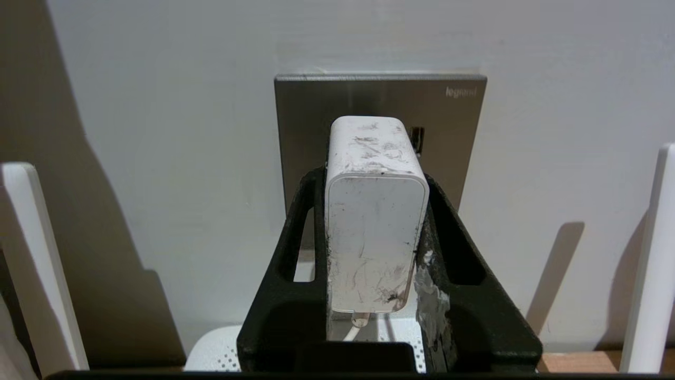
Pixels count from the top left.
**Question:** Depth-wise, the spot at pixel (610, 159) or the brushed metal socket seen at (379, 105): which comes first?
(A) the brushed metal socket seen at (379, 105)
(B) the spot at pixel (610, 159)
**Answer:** (A) the brushed metal socket seen at (379, 105)

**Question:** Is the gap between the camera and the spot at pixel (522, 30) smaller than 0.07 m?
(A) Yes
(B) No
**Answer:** (B) No

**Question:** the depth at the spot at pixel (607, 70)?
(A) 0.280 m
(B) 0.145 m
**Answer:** (B) 0.145 m

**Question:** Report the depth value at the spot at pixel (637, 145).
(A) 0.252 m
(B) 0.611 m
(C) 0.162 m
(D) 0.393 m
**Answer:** (C) 0.162 m

